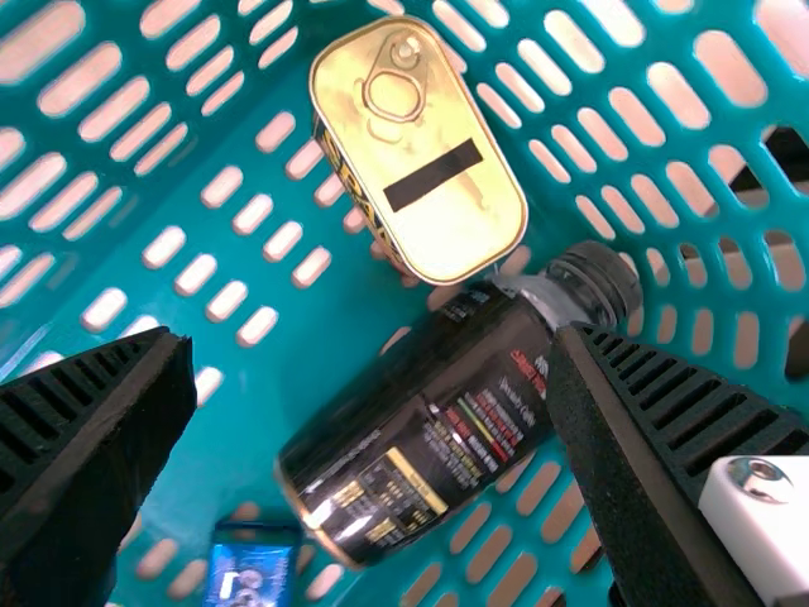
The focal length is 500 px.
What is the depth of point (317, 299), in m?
0.23
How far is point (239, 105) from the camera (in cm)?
21.0
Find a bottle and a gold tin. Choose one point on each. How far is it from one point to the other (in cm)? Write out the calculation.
Bottle: pixel (424, 424), depth ≈ 18.1 cm
Gold tin: pixel (416, 151), depth ≈ 19.2 cm
Gap in the image plane ≈ 10.4 cm
Depth gap = 19.2 − 18.1 = 1.1 cm
Straight-line distance = √(gap in the image plane² + depth gap²) = √(10.4² + 1.1²) = 10.5 cm
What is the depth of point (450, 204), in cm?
19.6
